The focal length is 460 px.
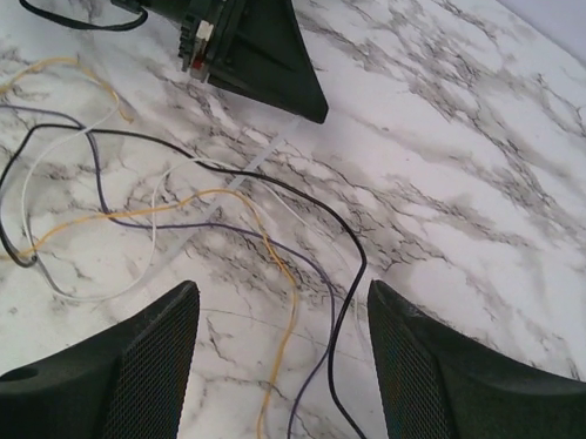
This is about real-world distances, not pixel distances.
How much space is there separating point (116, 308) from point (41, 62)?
0.209m

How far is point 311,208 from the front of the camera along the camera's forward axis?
1.089 feet

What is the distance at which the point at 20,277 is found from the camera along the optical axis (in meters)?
0.262

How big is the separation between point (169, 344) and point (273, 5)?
234mm

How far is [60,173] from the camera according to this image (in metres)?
0.303

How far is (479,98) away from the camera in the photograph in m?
0.442

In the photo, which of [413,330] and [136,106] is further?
[136,106]

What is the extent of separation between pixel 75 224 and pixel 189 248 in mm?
72

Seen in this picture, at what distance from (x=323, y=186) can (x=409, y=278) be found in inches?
3.61

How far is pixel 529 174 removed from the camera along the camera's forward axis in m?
0.402

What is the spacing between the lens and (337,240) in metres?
0.322

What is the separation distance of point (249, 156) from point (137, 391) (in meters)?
0.270

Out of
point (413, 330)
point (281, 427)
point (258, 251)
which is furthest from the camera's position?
point (258, 251)

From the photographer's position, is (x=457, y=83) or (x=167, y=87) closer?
(x=167, y=87)

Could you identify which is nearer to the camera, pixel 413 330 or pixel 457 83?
pixel 413 330

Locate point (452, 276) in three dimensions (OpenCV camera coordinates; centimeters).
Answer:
(11.4, 4.1, 32.8)

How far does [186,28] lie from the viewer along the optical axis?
251mm

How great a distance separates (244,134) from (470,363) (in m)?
0.295

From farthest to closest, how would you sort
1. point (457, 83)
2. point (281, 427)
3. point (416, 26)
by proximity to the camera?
point (416, 26), point (457, 83), point (281, 427)

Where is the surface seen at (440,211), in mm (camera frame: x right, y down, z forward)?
(114, -6, 357)

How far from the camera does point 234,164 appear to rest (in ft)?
1.108

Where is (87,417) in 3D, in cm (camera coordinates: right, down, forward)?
(-3.0, 2.9, 6.5)

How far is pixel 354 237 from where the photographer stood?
327 millimetres
